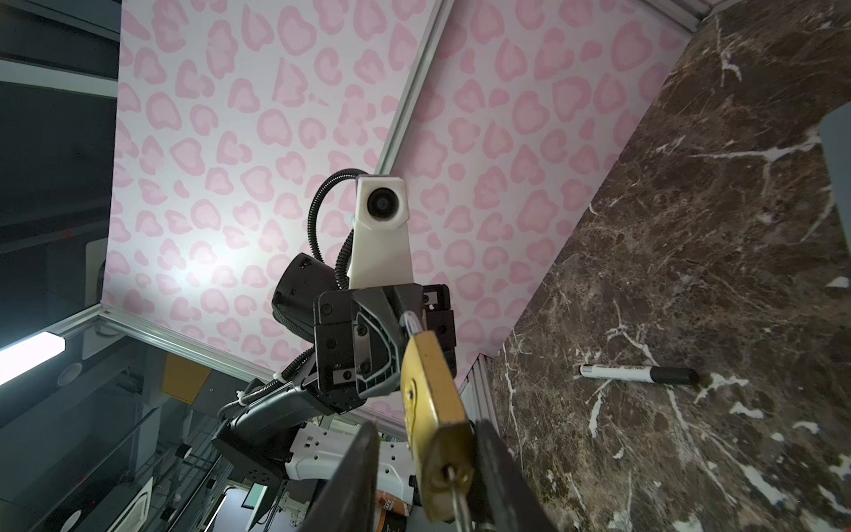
Question: In the image, is the key at pixel 458,502 up or down from the padlock at pixel 430,396?
Answer: Down

Question: Does going left move the gripper toward the key at pixel 458,502? (Y/N)
Answer: N

